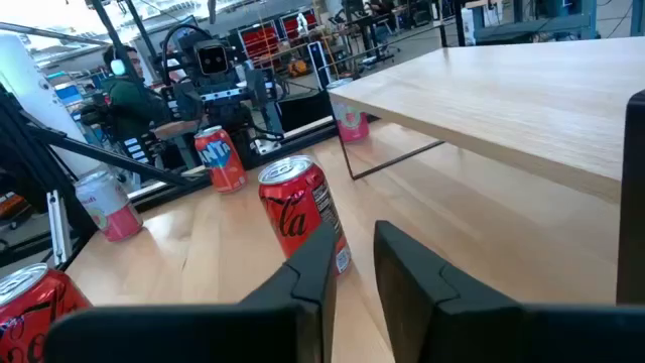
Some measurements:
### Does reaching the red can located at (41, 295) mean moving the hand left or right?
Left.

### In the wrist image, what vertical offset does the red can located at (41, 295) have from the end effector's pointing axis? Answer in cm.
11.9 centimeters down.

### What is the projected distance from the fingertips to the red can located at (41, 295) along the approach direction? Answer in cm.
~11.3 centimeters.

